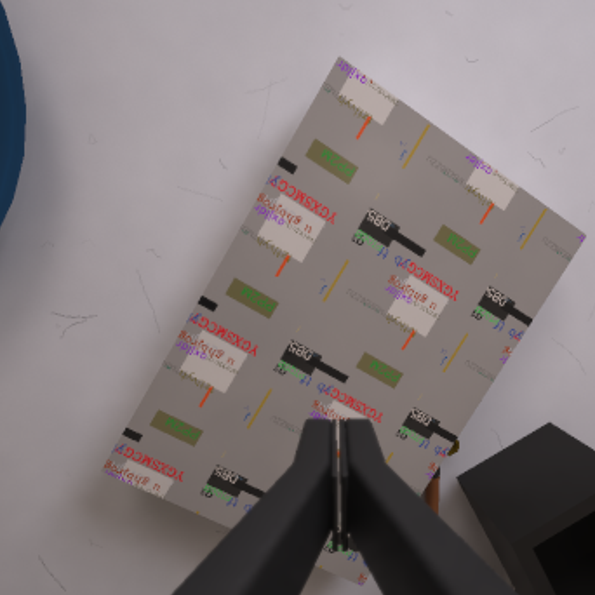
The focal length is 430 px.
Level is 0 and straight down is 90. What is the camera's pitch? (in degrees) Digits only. 81
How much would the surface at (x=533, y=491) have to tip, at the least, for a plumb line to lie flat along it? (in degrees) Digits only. 0
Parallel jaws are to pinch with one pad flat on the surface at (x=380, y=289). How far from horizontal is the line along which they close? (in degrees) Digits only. 90
